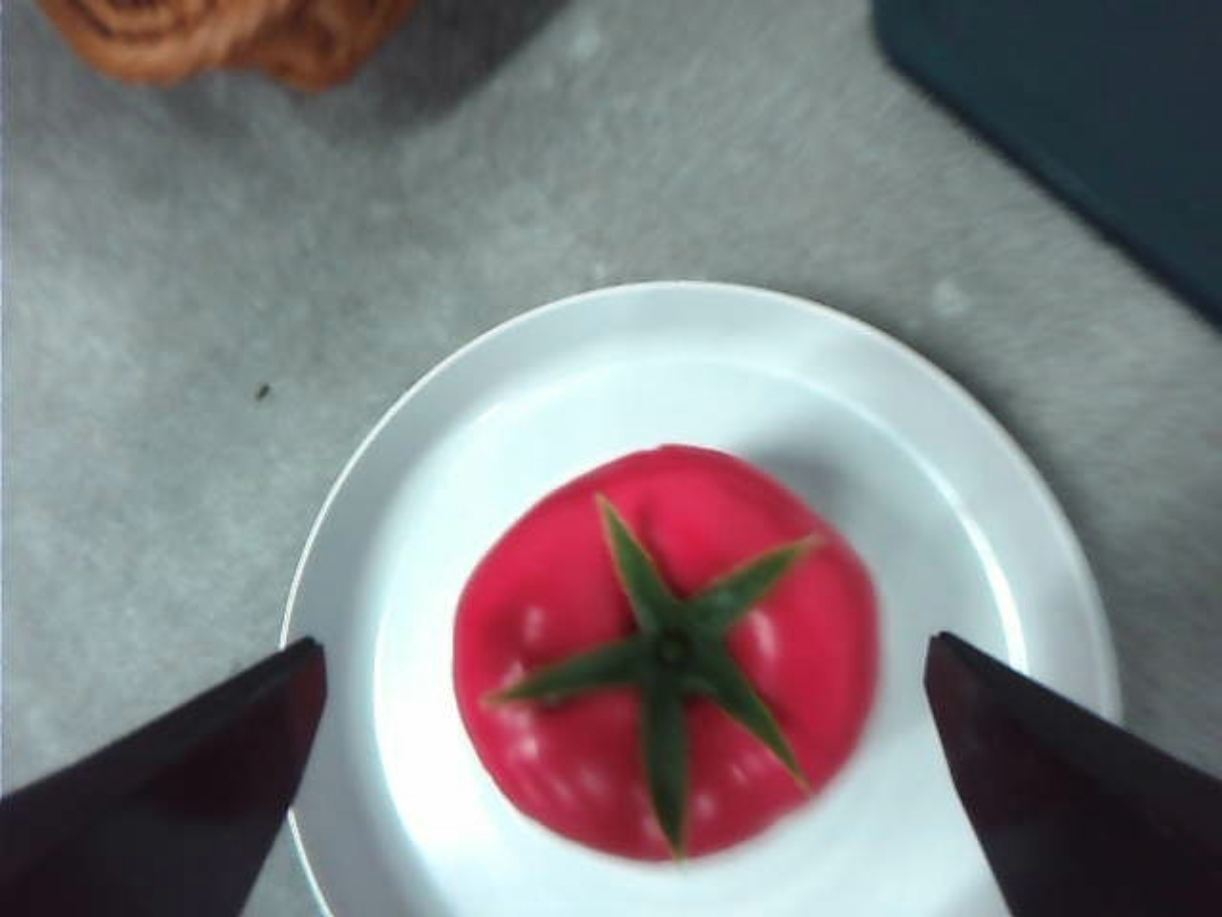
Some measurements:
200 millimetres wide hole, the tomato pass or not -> yes
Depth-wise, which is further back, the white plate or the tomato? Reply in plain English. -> Probably the white plate.
